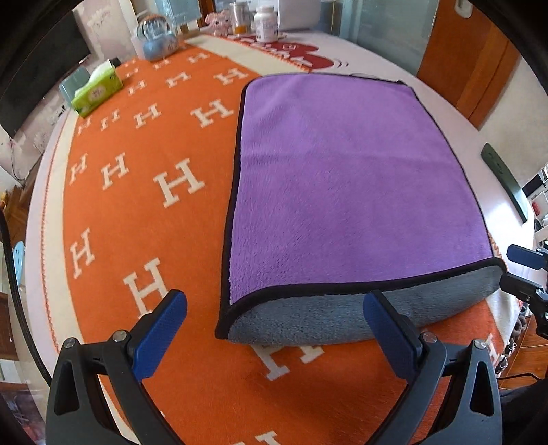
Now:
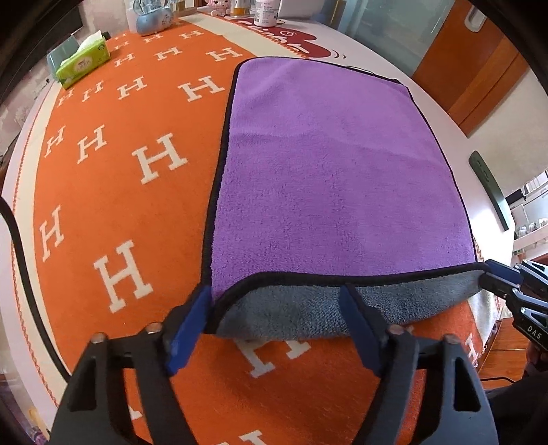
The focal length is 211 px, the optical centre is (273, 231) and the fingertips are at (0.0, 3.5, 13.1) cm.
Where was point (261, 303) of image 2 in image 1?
[272, 313]
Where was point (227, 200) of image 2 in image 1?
[242, 219]
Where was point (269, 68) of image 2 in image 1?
[274, 86]
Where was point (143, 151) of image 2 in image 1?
[163, 176]
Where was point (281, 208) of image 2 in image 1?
[291, 224]
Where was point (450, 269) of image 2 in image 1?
[464, 268]
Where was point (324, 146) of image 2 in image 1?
[330, 160]
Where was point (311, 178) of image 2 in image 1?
[318, 192]
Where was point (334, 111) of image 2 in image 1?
[338, 124]
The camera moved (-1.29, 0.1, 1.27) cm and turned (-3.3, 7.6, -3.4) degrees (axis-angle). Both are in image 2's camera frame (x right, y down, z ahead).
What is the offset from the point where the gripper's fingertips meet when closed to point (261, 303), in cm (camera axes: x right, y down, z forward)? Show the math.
Same point in image 1: (272, 313)
Lens distortion: small
Corrected for the turn = (272, 313) rotated by (3.3, -7.6, 3.4) degrees = (240, 299)
Shift in x = 240 - 261 = -21 px
Pixels from centre = 240 - 273 = -33 px
Depth = (focal length * move right - pixels from centre * move ahead) / shift = (211 * (-1.29) - (-33) * 1.27) / (-21) = (-272.19 - (-41.91)) / (-21) = -230.28 / (-21) = 11.0 cm
Right of the camera = (x - centre x) * depth / focal length = (261 - 273) * 11.0 / 211 = -0.6 cm
Down from the camera = (y - centre y) * depth / focal length = (303 - 231) * 11.0 / 211 = 3.8 cm
From the fingertips = (right, down, depth) - fingertips = (-0.6, 3.8, 11.0) - (0.0, 3.5, 13.1) = (-0.6, 0.3, -2.1) cm
Between the fingers? yes
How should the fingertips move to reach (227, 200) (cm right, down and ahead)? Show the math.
Same point in image 1: (242, 219)
Lens distortion: small
Corrected for the turn = (242, 219) rotated by (3.3, -7.6, 3.4) degrees = (214, 203)
Shift in x = 214 - 227 = -13 px
Pixels from centre = 214 - 273 = -59 px
Depth = (focal length * move right - pixels from centre * move ahead) / shift = (211 * (-1.29) - (-59) * 1.27) / (-13) = (-272.19 - (-74.93)) / (-13) = -197.26 / (-13) = 15.2 cm
Right of the camera = (x - centre x) * depth / focal length = (227 - 273) * 15.2 / 211 = -3.3 cm
Down from the camera = (y - centre y) * depth / focal length = (200 - 231) * 15.2 / 211 = -2.2 cm
From the fingertips = (right, down, depth) - fingertips = (-3.3, -2.2, 15.2) - (0.0, 3.5, 13.1) = (-3.3, -5.7, 2.1) cm
Between the fingers? no
